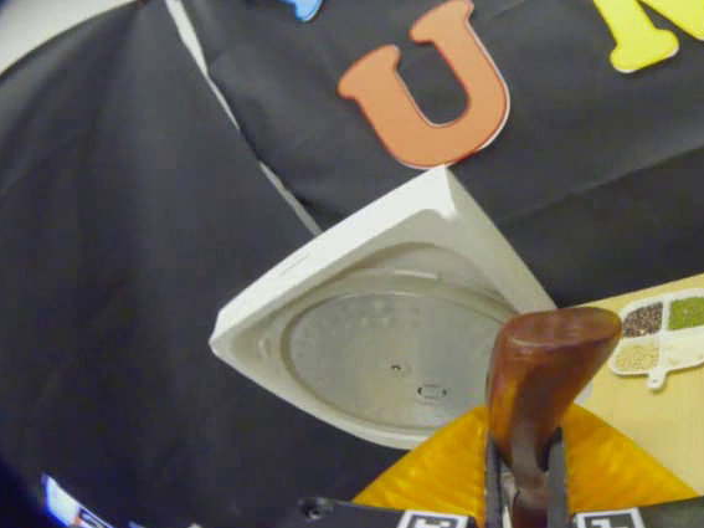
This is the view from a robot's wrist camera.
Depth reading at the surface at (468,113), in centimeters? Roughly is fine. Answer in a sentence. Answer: I'd estimate 63 centimetres.
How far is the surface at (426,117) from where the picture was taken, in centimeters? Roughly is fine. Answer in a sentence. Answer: I'd say 67 centimetres.
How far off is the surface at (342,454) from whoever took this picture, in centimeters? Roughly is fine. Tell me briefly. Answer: Around 98 centimetres.
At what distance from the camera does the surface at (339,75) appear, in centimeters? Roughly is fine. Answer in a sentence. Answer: The surface at (339,75) sits about 72 centimetres away.
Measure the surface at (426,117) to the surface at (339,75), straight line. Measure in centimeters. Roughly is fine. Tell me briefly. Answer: Approximately 22 centimetres.
